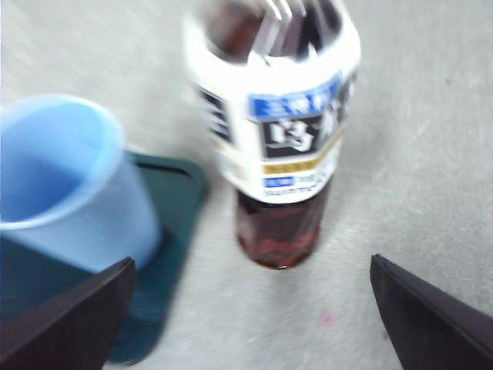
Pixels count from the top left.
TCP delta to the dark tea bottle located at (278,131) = Right by 0.3 inches, up by 1.8 inches, forward by 0.7 inches
